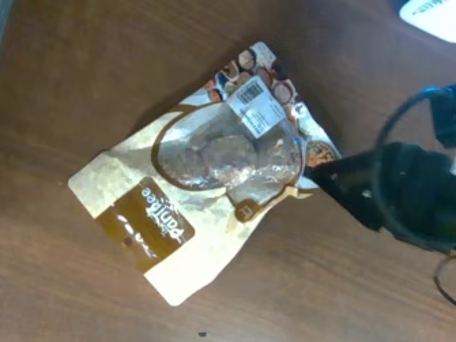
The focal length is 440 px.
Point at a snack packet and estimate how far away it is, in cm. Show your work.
Pixel: (178, 192)
Endpoints: (120, 243), (305, 108)
Span in pixels = √((305 − 120)² + (243 − 108)²) = 229 px
True span ≈ 22.1 cm
Depth = focal length × true span ÷ span in pixels = 440 × 22.1 ÷ 229 = 42.5 cm
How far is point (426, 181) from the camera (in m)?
0.307
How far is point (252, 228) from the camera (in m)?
0.424
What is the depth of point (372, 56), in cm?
46.5
